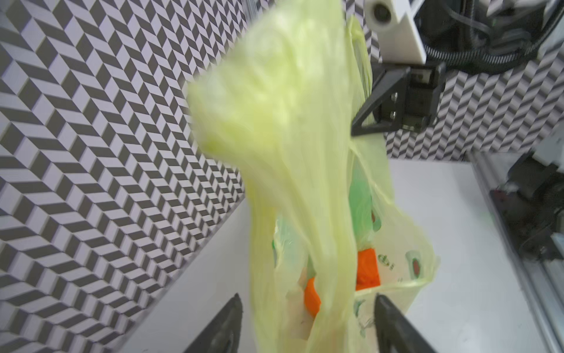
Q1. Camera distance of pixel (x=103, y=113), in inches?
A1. Pixel (x=103, y=113) has a depth from the camera of 13.7 inches.

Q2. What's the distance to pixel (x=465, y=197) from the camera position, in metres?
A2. The camera is separated from pixel (x=465, y=197) by 0.512 metres.

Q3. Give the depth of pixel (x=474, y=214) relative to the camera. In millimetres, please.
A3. Pixel (x=474, y=214) appears at a camera distance of 469 millimetres.

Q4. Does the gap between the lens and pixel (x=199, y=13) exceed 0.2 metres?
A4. Yes

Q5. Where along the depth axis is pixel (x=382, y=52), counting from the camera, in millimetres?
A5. The distance between the lens and pixel (x=382, y=52) is 233 millimetres.

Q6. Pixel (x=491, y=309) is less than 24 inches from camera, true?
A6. Yes

